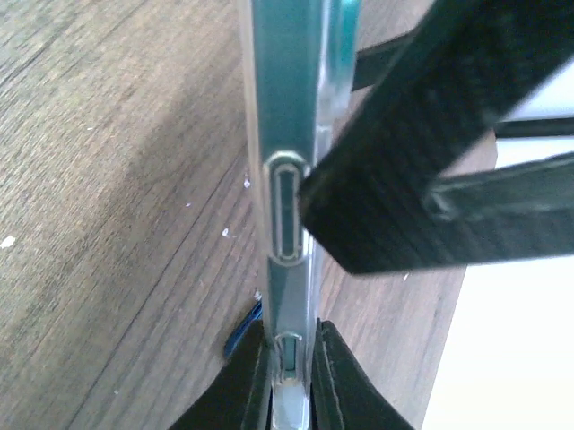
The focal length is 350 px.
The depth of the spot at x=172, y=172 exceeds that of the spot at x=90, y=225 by 1.0 inches.
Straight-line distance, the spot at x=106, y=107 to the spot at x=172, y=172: 1.6 inches.
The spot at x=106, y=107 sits 5.9 inches from the camera.
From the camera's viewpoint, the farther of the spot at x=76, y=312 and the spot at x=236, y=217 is the spot at x=236, y=217.
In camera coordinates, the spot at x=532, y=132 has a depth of 26.4 inches.
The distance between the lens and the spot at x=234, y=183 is 8.2 inches.
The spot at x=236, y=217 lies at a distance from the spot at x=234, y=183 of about 0.8 inches.
